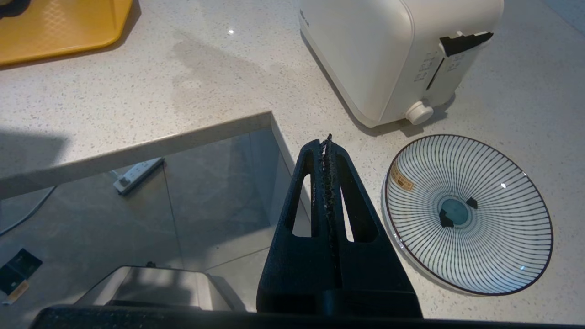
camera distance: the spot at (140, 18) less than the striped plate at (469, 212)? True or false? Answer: false
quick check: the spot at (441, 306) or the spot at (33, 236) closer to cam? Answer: the spot at (441, 306)
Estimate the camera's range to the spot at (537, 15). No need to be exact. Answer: 57 cm
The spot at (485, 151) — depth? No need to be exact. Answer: 37 cm
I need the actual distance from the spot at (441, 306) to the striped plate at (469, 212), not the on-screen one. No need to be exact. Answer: 13 cm
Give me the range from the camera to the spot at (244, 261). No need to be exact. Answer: 111 cm
